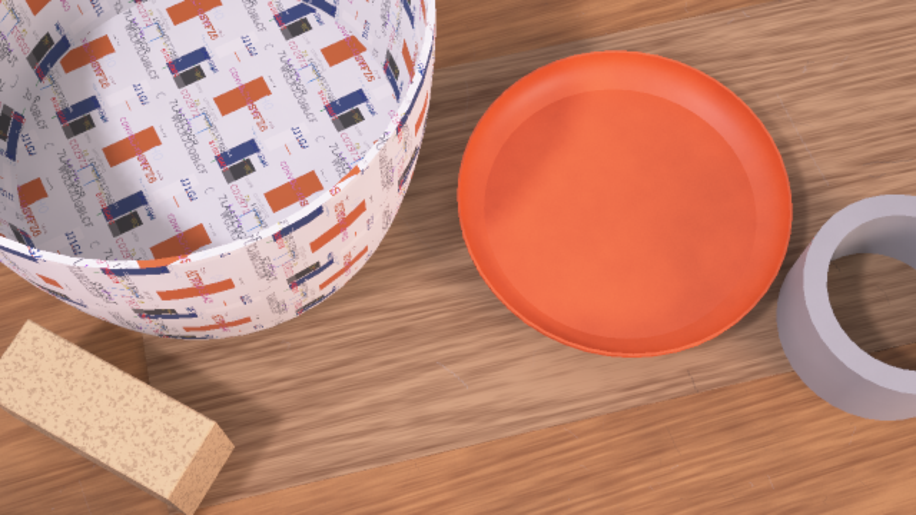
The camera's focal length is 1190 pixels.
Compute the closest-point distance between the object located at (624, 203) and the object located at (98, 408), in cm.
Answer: around 14.1 cm
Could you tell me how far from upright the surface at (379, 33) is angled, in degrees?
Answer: around 11°
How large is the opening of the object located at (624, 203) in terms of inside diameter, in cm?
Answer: around 16.4 cm
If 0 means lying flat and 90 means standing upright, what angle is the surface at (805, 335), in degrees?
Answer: around 90°
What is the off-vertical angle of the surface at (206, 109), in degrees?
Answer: around 90°
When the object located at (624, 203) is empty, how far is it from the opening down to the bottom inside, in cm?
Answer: around 1.6 cm
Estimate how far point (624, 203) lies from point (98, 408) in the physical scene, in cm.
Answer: around 27.3 cm
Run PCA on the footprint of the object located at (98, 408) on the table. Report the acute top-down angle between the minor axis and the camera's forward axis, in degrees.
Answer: around 28°
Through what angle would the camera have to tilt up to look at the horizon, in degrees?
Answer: around 68°
